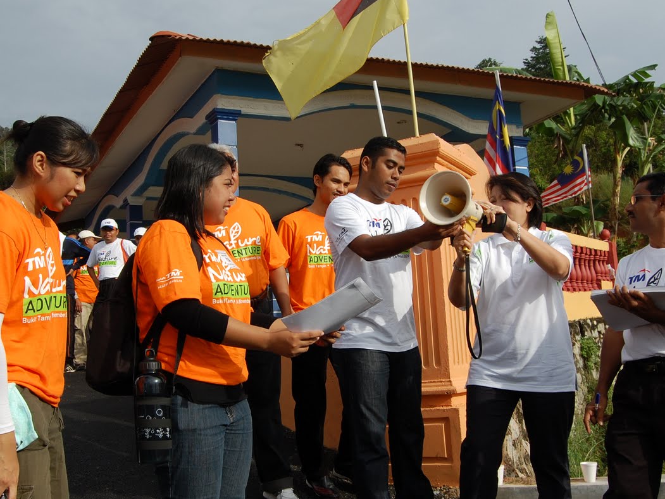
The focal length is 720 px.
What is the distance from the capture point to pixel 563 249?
3.62m

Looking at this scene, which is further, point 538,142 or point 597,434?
point 538,142

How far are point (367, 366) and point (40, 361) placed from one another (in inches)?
72.0

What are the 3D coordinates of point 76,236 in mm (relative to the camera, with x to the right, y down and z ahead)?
(-5066, -258, 14089)

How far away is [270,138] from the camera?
37.4 feet

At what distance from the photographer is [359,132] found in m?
11.2

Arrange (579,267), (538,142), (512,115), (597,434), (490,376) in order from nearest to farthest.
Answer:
(490,376) → (597,434) → (579,267) → (512,115) → (538,142)

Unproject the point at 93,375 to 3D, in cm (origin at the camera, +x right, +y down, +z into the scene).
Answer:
(-83, 44, 247)

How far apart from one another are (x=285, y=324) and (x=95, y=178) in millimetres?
12571

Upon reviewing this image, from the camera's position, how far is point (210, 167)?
267cm

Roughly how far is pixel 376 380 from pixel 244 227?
1463 mm

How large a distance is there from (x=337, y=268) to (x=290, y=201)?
1175 centimetres

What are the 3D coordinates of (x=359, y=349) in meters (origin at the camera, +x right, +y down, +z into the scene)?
(0.14, 0.52, 3.73)

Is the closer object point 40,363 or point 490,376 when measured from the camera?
point 40,363

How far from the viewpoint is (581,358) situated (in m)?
6.89

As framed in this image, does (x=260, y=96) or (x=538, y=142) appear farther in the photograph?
(x=538, y=142)

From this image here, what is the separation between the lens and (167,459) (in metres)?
2.38

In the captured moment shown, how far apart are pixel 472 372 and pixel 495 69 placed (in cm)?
812

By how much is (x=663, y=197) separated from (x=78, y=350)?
8820 mm

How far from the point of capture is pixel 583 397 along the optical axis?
6791 millimetres

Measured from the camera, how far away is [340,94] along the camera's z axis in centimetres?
948

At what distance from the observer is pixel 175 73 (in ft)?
27.8

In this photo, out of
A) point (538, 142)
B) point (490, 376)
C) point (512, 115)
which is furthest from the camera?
point (538, 142)
